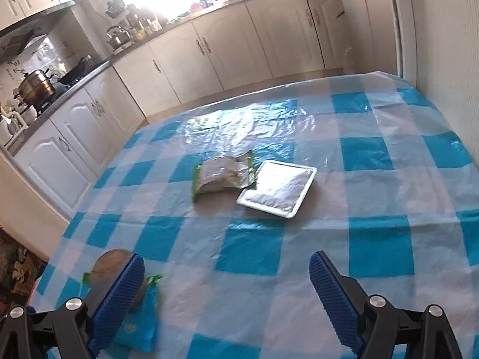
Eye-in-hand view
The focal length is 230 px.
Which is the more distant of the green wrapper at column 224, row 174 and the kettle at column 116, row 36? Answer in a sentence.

When the green wrapper at column 224, row 174 and the kettle at column 116, row 36 are compared by camera distance, the farther is the kettle.

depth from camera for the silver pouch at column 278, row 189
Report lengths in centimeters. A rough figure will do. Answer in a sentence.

Relative to the camera, the silver pouch at column 278, row 189 sits at a depth of 22 cm.

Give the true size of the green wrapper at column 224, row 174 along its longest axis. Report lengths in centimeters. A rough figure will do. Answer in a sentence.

The estimate for the length of the green wrapper at column 224, row 174 is 7 cm.

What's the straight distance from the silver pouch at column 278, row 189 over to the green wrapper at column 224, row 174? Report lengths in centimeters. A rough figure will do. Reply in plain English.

Straight-line distance, the silver pouch at column 278, row 189 to the green wrapper at column 224, row 174: 6 cm.

